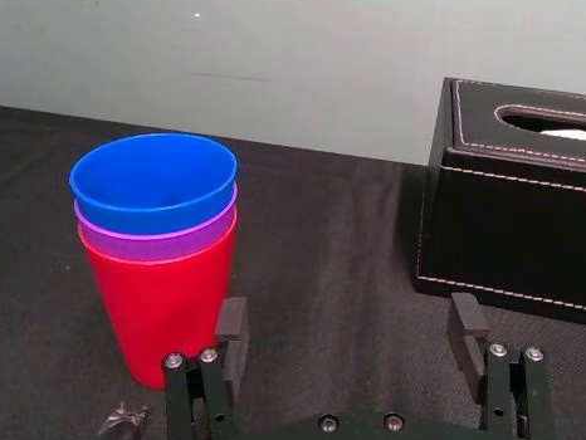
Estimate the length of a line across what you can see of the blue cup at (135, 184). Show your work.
Physical size: about 6.0 cm
Opposite edges: (69, 184), (234, 184)
Size in the image = 234 - 69 = 165 px
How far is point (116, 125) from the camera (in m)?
0.467
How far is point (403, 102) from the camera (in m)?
0.719
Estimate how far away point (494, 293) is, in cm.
28.2
